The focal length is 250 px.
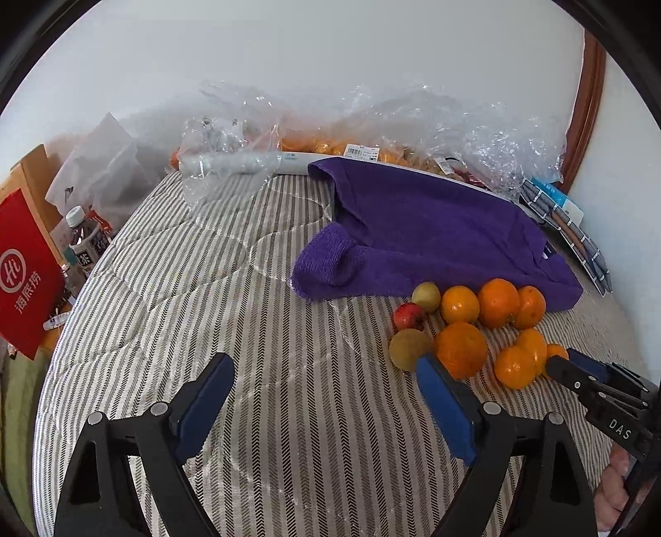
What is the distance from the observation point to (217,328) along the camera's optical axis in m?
0.161

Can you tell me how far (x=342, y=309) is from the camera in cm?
18.8

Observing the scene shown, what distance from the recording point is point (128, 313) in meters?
0.157

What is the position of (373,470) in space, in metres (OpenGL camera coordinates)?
(0.025, -0.101, -0.110)

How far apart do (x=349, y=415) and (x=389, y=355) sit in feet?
0.167

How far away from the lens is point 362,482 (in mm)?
105

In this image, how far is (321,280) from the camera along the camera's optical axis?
18.1 cm

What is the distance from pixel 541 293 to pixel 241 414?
288mm

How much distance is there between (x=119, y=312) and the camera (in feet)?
0.507

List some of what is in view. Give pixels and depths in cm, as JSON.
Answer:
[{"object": "larger brownish-green fruit", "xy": [409, 349], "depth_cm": 14.7}, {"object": "grey-and-white striped quilted bed", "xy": [207, 289], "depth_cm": 18.5}, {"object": "small red fruit", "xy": [408, 316], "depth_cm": 16.7}, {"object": "yellow-green fruit", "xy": [426, 295], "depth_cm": 18.1}]

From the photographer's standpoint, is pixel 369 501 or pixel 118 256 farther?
pixel 118 256

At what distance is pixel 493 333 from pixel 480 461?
0.175m

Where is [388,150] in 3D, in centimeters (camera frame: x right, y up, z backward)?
(10.6, 23.1, -38.1)

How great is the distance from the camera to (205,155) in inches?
9.70

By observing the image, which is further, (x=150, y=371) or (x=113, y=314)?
(x=113, y=314)

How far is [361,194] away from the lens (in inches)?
12.05

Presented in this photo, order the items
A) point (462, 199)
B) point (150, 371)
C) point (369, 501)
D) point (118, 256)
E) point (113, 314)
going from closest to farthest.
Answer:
1. point (369, 501)
2. point (150, 371)
3. point (113, 314)
4. point (118, 256)
5. point (462, 199)

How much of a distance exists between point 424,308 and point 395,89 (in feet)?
1.404
